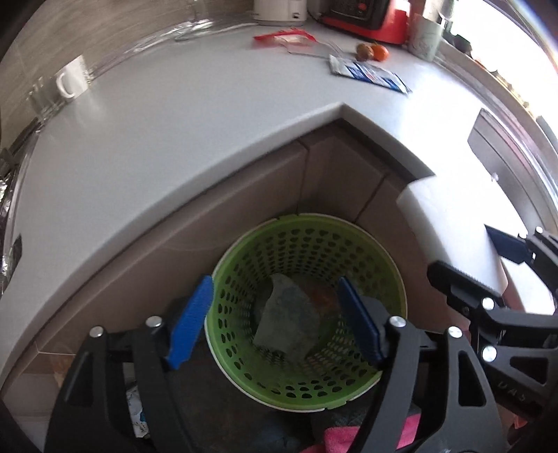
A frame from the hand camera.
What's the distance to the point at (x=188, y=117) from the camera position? ~16.5 cm.
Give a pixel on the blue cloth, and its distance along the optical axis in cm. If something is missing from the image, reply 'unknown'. unknown
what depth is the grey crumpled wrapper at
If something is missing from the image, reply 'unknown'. ~39.8 cm.
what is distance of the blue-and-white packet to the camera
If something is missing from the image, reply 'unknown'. ~21.7 cm.
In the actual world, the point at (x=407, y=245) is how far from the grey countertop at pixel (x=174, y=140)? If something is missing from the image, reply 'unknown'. ~27.8 cm.
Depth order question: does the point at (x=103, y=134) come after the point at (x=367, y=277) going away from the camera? No.
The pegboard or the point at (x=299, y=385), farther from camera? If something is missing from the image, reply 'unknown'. unknown
